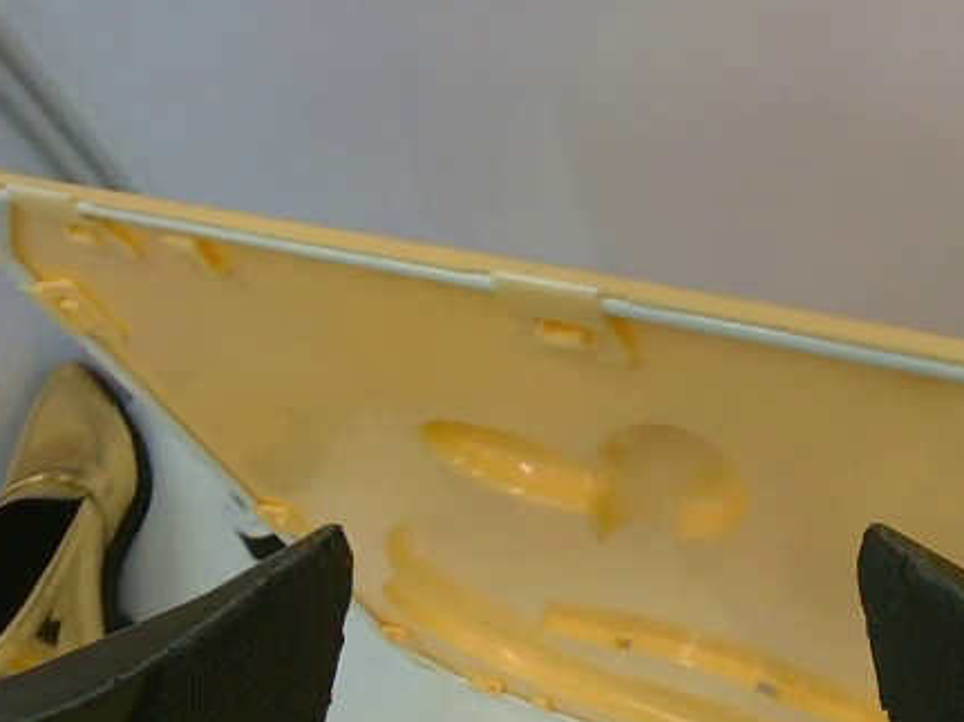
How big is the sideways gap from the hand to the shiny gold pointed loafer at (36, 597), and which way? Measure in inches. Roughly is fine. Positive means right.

-12

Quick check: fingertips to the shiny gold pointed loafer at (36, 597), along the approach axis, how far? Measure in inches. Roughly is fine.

6

